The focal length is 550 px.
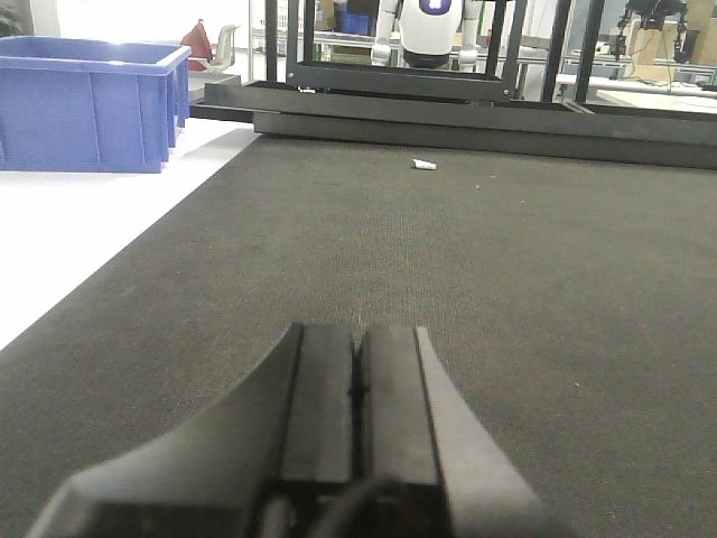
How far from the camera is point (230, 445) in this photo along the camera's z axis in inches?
2.91

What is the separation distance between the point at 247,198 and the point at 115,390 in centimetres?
39.4

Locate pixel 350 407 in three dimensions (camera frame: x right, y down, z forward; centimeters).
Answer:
(0.1, 2.6, 8.8)

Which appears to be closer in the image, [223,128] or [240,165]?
[240,165]

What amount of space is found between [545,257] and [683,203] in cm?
35.0

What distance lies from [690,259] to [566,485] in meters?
0.406

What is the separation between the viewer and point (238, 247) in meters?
0.543

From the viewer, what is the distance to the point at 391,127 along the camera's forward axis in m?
0.994

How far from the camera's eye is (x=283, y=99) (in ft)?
3.255

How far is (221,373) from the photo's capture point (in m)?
0.350

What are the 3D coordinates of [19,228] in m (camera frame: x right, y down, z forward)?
(-0.376, -0.018, 0.650)

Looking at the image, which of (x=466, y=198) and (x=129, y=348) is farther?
(x=466, y=198)

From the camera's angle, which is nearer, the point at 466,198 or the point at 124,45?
the point at 466,198

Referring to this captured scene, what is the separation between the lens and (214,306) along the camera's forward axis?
0.429 metres

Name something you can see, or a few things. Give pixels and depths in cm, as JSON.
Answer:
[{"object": "white scrap", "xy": [425, 165], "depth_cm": 86.6}, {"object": "blue bin", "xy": [89, 105], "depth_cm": 79.7}]

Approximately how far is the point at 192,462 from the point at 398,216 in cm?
59.0

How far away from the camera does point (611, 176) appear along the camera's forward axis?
0.890 meters

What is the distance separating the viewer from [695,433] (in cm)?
32.2
